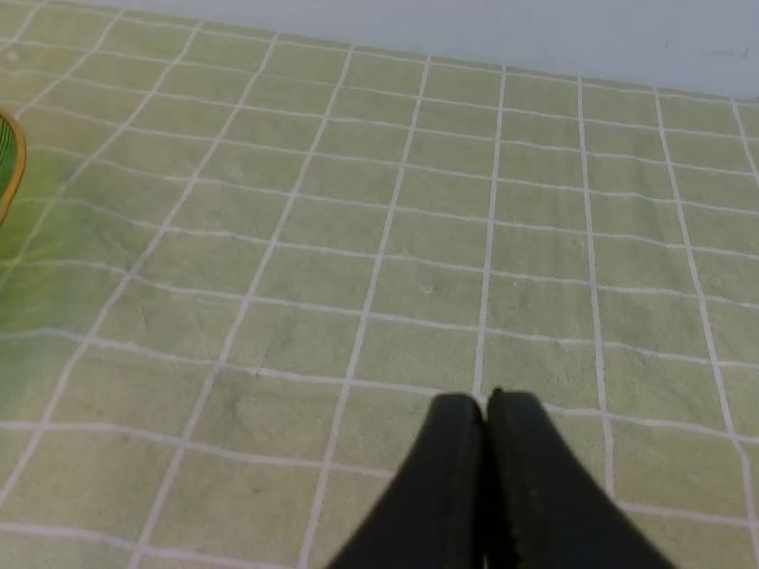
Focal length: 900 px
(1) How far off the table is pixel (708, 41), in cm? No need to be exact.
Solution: roughly 4 centimeters
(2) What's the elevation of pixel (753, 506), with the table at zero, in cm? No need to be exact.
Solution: roughly 0 centimeters
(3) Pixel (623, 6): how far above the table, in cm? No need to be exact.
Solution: roughly 5 centimeters
